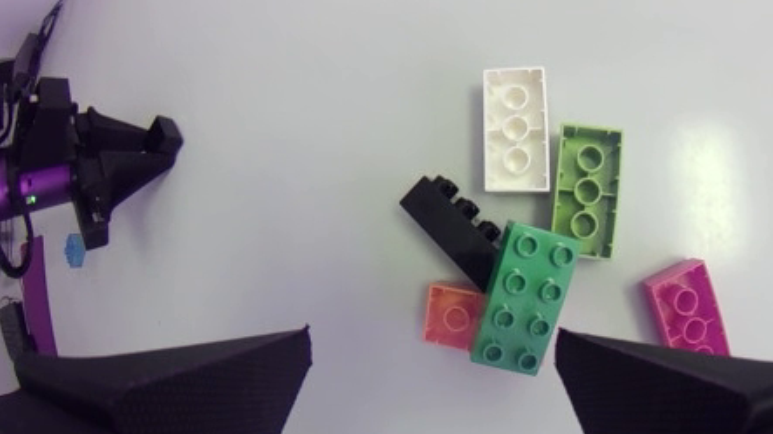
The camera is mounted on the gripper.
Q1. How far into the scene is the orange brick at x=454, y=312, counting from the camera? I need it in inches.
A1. Roughly 7.8 inches from the viewpoint.

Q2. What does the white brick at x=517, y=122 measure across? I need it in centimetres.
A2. My estimate is 3.2 centimetres.

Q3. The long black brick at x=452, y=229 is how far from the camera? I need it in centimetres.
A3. Depth: 18.5 centimetres.

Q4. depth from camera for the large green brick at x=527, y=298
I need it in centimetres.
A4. About 16.2 centimetres.

